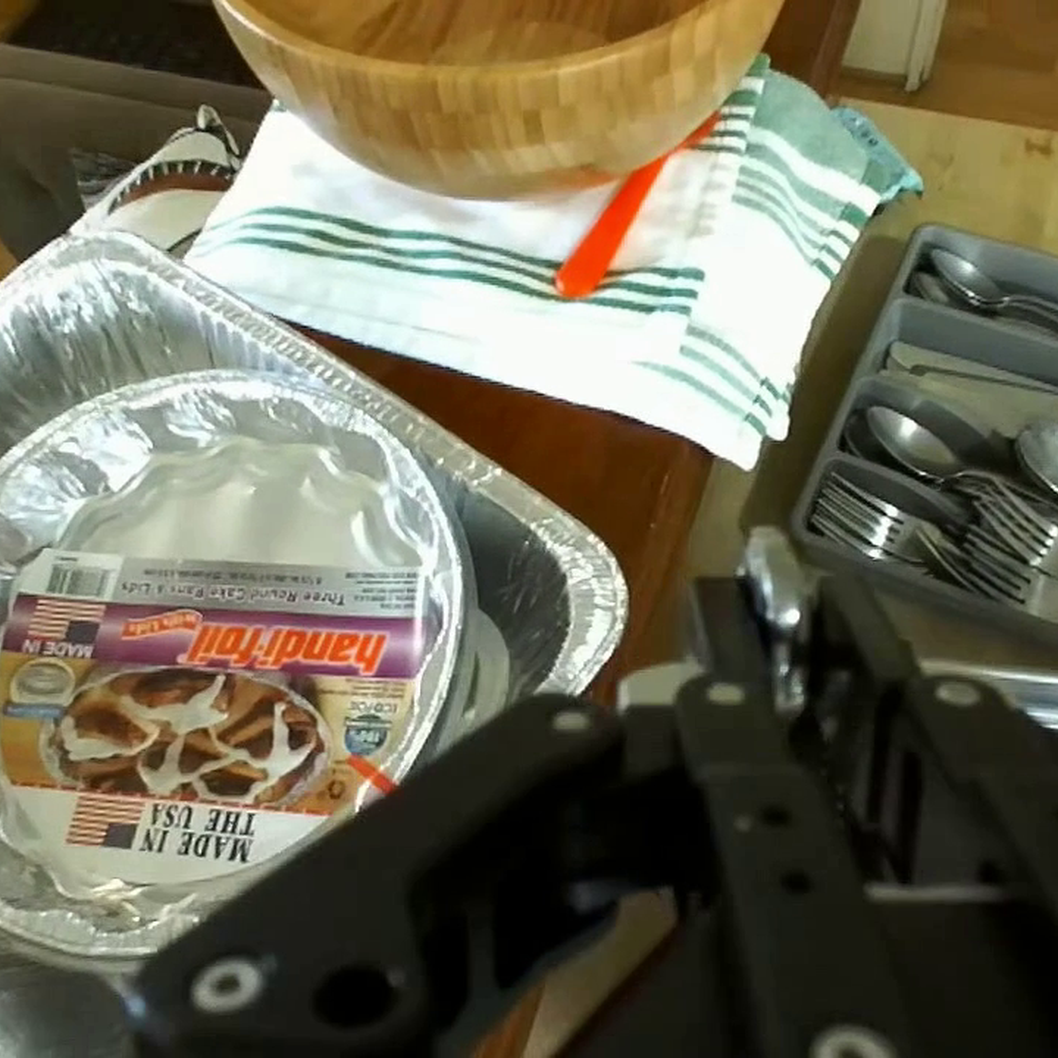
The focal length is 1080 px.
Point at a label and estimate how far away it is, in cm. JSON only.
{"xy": [206, 681], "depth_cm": 42.9}
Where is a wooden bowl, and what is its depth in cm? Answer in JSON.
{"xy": [487, 97], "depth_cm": 42.3}
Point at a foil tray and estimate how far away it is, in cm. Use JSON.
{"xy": [102, 318], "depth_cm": 49.4}
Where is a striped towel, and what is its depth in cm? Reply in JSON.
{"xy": [409, 269], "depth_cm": 54.2}
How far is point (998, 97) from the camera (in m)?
2.044
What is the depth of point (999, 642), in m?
0.583
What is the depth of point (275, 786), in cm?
40.3
